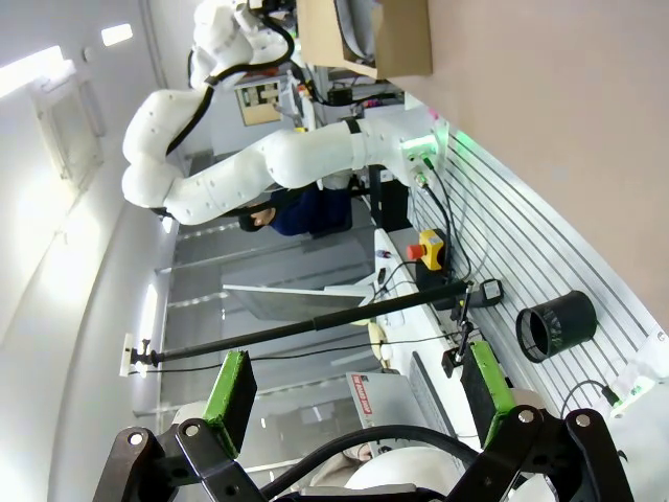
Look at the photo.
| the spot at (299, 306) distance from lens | 1.01 m |
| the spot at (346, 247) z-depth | 4.38 m |
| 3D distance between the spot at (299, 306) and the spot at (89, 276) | 2.14 m |
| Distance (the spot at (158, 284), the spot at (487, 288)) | 3.56 m |
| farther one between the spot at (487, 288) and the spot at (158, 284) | the spot at (158, 284) |
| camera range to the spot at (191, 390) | 2.93 m |
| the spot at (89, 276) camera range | 2.35 m |
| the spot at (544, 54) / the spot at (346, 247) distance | 4.10 m |
